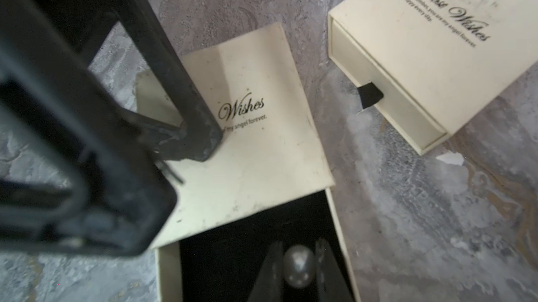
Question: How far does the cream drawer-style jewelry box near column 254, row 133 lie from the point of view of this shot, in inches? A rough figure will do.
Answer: 4 in

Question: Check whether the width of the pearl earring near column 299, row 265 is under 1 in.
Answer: yes

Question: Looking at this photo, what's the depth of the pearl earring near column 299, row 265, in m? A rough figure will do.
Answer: 0.08 m

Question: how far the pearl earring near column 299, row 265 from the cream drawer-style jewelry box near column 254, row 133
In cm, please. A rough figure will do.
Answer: 5 cm

